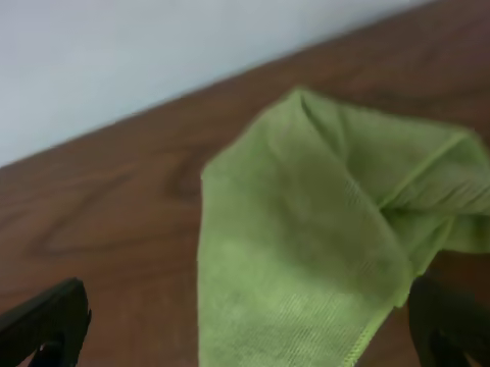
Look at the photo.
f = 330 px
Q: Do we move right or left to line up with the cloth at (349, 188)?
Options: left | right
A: right
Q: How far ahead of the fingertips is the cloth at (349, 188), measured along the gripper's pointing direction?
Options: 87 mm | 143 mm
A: 87 mm
